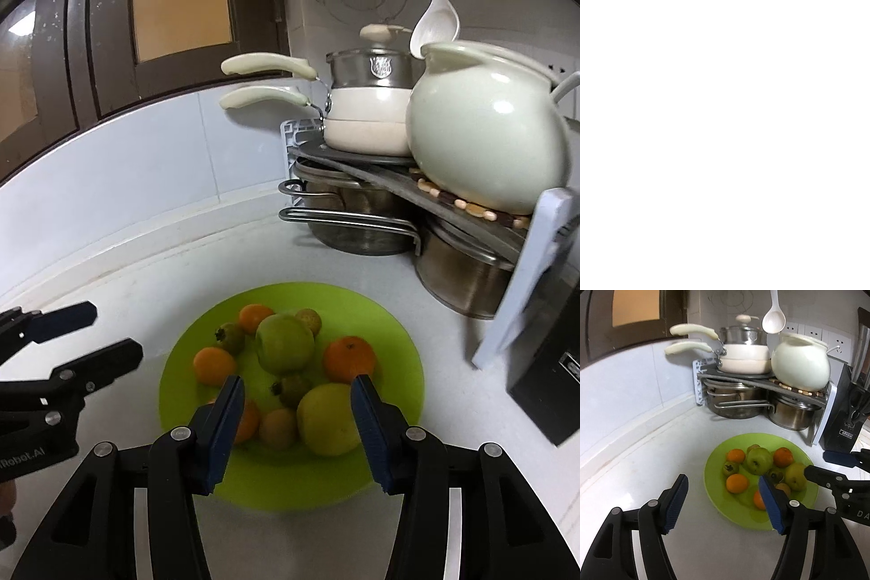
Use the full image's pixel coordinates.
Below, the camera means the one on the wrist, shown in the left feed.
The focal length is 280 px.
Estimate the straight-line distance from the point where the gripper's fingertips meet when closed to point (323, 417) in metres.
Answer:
0.04

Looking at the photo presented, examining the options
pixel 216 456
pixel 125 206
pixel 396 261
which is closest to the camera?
pixel 216 456

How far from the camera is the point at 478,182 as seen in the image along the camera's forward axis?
152mm

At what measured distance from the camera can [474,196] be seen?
0.17m

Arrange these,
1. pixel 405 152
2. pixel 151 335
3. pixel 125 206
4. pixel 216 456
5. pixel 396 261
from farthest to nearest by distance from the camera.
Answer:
pixel 125 206 → pixel 396 261 → pixel 151 335 → pixel 405 152 → pixel 216 456

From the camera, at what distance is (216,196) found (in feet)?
1.46

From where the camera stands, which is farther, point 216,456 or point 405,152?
point 405,152

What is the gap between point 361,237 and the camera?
1.110 ft

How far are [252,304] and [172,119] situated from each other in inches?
12.60

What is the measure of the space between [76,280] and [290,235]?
0.39 meters

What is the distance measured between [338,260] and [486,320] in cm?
20.4

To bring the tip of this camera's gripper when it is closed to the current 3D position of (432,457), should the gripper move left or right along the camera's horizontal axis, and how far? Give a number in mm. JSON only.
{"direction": "right", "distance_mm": 36}

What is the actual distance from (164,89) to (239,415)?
1.668 ft

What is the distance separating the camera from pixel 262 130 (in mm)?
403

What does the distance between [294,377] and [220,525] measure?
128 millimetres

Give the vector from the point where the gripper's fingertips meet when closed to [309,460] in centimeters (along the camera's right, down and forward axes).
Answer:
(0.8, 7.2, 3.6)

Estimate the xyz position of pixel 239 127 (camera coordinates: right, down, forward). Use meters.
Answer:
(-0.082, -0.265, 0.387)

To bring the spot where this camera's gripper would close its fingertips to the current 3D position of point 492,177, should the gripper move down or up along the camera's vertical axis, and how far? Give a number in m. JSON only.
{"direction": "up", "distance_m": 0.126}

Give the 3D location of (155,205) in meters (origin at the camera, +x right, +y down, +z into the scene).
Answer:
(-0.225, -0.143, 0.407)

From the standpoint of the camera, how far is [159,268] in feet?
1.31

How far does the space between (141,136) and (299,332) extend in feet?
1.25

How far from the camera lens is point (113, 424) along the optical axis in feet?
0.65

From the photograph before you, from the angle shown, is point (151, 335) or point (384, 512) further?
point (151, 335)

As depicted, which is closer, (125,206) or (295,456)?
(295,456)

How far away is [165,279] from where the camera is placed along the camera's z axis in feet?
1.22

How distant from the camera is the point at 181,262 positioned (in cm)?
40.2

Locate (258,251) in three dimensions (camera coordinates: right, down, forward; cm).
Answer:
(-4.6, -5.7, 40.0)
